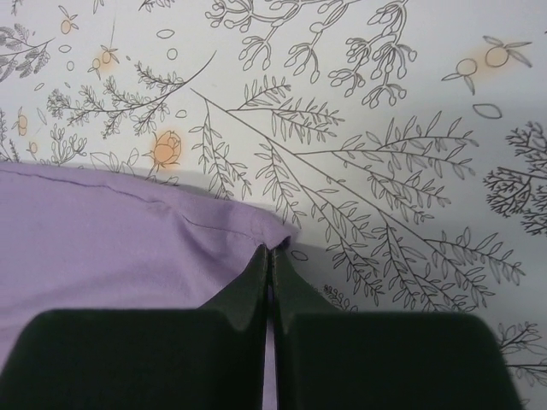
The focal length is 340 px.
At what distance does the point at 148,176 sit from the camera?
182 mm

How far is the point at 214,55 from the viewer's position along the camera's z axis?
0.515ft

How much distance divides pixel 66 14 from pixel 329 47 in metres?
0.166

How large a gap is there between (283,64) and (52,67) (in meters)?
0.158

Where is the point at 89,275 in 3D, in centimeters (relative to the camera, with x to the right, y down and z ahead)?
(-11.4, 4.1, 20.6)

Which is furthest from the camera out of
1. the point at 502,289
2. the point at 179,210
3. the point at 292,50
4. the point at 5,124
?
the point at 5,124

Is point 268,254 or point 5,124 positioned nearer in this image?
point 268,254

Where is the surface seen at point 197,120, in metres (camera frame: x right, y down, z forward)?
(-0.038, -0.043, 0.165)

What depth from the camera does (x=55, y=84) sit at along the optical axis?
8.17 inches

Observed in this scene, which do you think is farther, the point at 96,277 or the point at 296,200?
the point at 96,277

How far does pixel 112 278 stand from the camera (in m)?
0.197

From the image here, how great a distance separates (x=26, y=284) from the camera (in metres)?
0.234

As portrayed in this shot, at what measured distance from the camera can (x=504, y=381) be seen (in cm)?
3.0

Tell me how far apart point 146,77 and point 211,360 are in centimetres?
17.6

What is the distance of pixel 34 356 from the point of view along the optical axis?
0.031 meters

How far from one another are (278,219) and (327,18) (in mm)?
86

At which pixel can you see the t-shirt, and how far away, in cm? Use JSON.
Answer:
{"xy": [102, 231], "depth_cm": 19.8}

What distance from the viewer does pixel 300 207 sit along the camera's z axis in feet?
0.481
